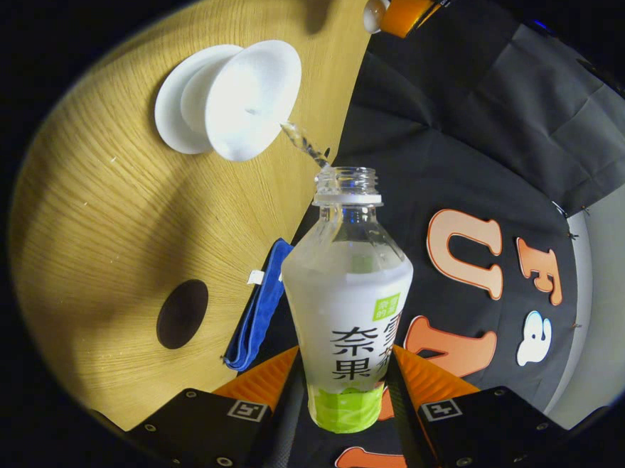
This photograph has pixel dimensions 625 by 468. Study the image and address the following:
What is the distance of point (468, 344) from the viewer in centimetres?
41.7

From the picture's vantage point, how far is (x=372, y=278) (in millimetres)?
75

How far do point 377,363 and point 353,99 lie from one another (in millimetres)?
867

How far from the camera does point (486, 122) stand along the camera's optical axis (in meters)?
0.579

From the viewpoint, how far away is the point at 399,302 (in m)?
0.083

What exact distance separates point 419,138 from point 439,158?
0.101 meters

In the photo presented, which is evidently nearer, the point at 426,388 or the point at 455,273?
the point at 426,388

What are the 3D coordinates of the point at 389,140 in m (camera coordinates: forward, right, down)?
(0.650, 0.236, -0.344)

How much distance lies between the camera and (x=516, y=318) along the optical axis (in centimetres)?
43.9

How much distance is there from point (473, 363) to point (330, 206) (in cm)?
63.7

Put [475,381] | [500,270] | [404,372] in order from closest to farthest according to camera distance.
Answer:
[404,372], [475,381], [500,270]

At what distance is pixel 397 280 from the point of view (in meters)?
0.077

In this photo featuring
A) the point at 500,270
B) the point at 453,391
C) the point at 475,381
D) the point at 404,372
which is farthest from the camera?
the point at 500,270

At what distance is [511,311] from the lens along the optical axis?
45.0 centimetres

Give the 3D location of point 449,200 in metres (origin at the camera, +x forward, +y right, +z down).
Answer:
(0.595, 0.407, -0.121)

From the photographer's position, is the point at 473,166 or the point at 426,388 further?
the point at 473,166

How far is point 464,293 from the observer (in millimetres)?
484

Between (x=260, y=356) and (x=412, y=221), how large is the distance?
555mm

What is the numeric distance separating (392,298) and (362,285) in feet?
0.052

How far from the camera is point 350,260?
8.0 cm

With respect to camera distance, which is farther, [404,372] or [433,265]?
[433,265]

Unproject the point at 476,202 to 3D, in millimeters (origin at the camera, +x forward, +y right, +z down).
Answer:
(581, 508, -122)

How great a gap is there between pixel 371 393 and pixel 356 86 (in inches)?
37.02
